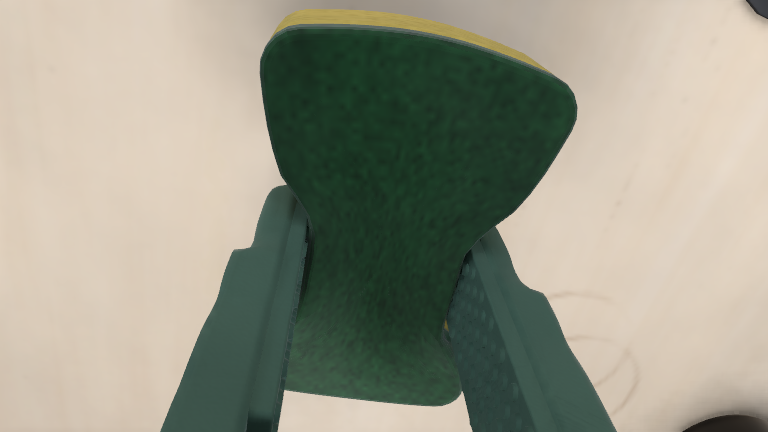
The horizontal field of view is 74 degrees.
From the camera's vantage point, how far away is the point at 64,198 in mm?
204

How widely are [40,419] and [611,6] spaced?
32.3 centimetres

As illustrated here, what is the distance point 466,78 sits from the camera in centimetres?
9.9

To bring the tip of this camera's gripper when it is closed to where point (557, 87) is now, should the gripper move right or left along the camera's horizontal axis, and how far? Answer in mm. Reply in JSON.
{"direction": "right", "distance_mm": 36}

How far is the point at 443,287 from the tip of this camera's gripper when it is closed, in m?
0.035

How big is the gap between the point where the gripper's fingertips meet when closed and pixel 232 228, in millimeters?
92

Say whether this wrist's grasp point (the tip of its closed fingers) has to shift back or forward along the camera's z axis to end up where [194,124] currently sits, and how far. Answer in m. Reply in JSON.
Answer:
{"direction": "forward", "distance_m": 0.045}

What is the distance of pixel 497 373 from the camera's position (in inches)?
3.57

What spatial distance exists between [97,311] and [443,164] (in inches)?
7.74

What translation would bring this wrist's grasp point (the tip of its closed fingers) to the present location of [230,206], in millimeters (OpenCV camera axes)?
(-61, -4, 63)

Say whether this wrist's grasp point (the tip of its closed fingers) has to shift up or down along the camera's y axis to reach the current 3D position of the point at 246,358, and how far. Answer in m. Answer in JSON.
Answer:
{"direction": "down", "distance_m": 0.021}

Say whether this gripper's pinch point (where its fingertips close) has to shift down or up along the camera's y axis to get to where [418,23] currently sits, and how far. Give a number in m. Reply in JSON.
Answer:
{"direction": "up", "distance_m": 0.041}

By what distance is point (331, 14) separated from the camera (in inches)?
4.33

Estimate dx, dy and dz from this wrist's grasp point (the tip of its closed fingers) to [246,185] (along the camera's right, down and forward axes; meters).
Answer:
(-0.053, -0.012, 0.058)

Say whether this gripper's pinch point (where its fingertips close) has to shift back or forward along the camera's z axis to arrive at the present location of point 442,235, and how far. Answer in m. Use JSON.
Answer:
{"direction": "back", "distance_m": 0.032}

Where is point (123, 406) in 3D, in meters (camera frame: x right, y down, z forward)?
(-0.133, 0.097, 0.261)

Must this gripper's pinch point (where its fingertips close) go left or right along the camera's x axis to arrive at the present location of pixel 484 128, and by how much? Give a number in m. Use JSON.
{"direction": "right", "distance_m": 0.022}

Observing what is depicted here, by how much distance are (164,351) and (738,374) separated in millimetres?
296

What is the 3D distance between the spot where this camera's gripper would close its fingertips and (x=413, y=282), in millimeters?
32

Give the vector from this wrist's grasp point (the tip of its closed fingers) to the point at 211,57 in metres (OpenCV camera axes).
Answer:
(-0.059, -0.056, 0.034)
